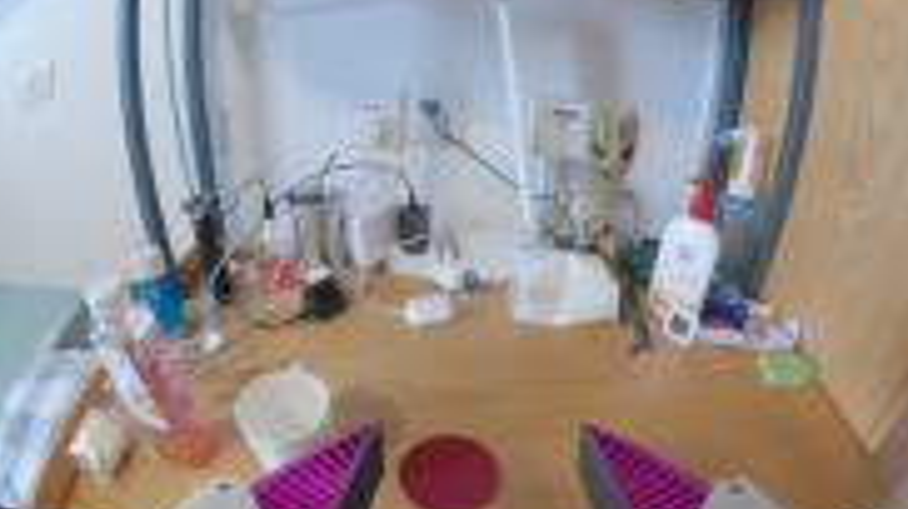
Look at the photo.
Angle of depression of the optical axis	29°
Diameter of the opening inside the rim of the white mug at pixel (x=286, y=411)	7.0 cm
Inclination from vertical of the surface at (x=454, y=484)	90°
